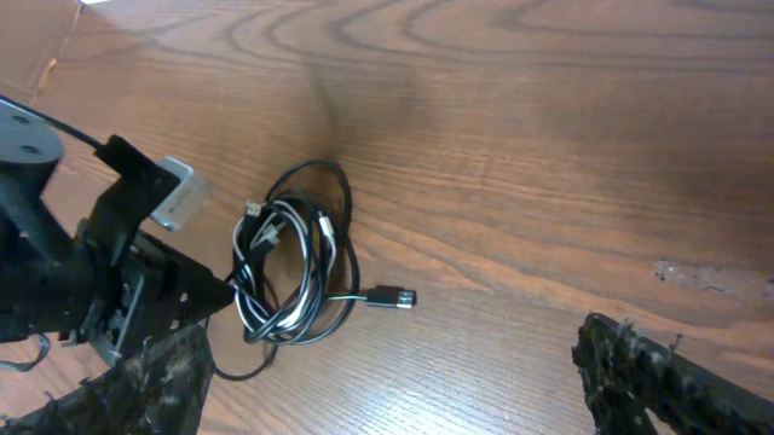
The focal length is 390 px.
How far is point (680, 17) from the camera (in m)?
0.292
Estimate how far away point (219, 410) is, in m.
0.377
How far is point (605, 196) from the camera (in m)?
0.282
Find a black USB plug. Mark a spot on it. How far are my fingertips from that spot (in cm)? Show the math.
Where the fingertips would meet: pixel (382, 359), depth: about 9.5 cm
Black USB plug: pixel (385, 296), depth: about 32.9 cm
Forward = object depth - fingertip depth = 32.9 - 9.5 = 23.4 cm
Right of the fingertips: about 0.2 cm
Down from the fingertips: about 3.3 cm
Straight-line distance = sqrt(forward^2 + right^2 + down^2) = sqrt(23.4^2 + 0.2^2 + 3.3^2) = 23.6 cm
